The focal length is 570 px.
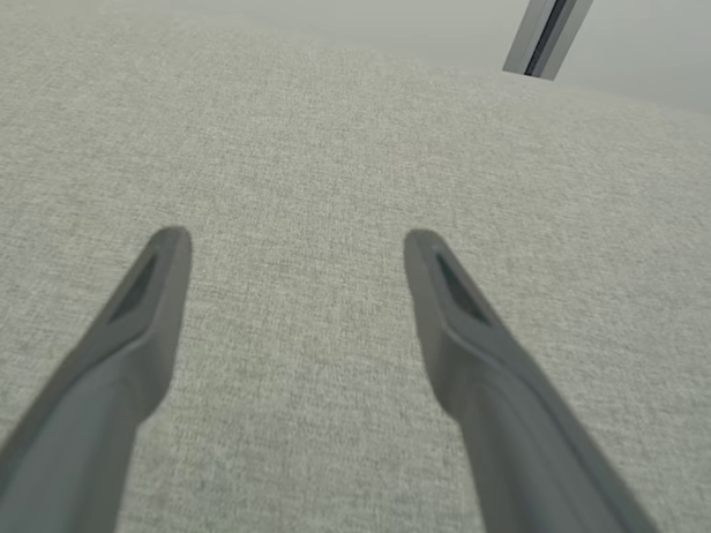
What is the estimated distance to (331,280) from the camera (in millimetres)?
206

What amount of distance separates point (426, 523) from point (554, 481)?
3.90 inches

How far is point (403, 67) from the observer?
15.09 inches

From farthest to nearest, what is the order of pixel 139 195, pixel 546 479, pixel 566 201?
pixel 566 201, pixel 139 195, pixel 546 479

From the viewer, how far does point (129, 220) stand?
20.7 centimetres

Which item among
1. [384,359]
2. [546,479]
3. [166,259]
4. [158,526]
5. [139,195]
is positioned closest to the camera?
[546,479]

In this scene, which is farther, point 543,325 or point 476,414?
point 543,325

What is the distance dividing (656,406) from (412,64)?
0.911 feet

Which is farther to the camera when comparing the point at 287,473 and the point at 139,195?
the point at 139,195

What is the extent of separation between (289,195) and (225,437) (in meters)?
0.109

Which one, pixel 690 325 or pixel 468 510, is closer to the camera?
pixel 468 510

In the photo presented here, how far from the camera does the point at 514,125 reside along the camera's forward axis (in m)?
0.331

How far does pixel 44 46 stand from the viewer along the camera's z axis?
303mm

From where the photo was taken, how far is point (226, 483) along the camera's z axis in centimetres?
15.1

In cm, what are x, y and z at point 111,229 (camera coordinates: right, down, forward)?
(-9.0, -1.4, 20.3)

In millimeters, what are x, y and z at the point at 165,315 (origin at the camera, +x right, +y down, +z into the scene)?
(-28, 7, 84)

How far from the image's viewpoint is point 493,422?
74 millimetres

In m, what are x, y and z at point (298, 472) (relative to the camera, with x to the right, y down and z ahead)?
(-0.015, 0.055, 0.157)

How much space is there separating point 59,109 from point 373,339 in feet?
0.613

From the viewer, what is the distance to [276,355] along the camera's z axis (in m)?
0.180

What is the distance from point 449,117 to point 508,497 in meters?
0.279

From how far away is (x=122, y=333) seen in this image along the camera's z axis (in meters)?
0.077

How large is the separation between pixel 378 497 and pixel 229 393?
0.050 metres
